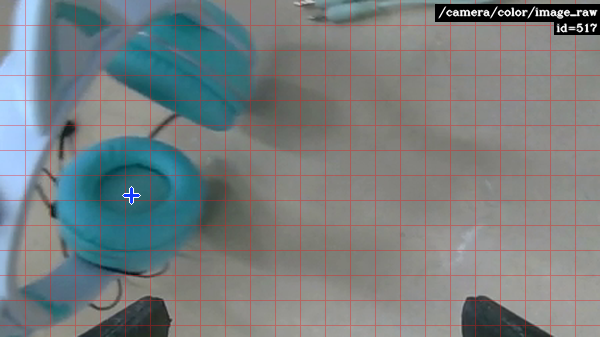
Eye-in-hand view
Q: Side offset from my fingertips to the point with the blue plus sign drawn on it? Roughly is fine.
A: Left: 11 centimeters
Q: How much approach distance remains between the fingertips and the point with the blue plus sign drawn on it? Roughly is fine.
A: ~16 centimeters
